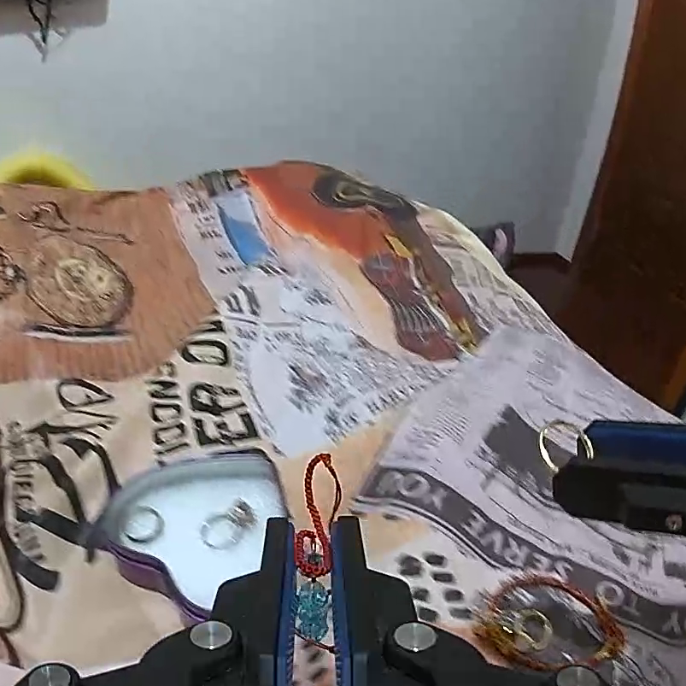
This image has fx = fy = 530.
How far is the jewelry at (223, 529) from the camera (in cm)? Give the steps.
Physical span ≈ 3.1 cm
Edges: (203, 543), (253, 510)
Apparent span = √((253 - 203)² + (543 - 510)²) = 60 px
Depth = focal length × physical span / apparent span = 530 × 3.1 / 60 = 27.4 cm
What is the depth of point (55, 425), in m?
0.37
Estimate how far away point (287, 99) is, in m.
1.28
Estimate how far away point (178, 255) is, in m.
0.64
